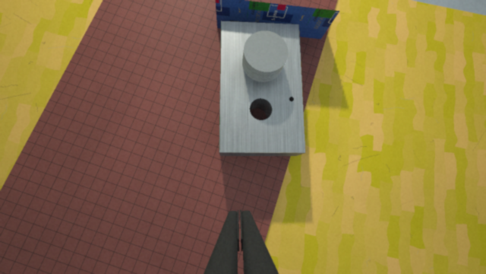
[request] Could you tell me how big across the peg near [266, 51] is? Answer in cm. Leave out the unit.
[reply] 4.0
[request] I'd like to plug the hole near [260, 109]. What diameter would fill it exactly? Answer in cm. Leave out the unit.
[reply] 2.1
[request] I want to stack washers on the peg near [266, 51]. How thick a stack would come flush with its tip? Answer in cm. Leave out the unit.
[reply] 2.1
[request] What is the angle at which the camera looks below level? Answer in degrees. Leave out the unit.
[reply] 79
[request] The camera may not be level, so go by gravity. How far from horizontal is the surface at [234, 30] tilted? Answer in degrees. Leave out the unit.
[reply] 0
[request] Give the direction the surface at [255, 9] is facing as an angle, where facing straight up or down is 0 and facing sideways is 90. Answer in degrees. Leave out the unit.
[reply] 90
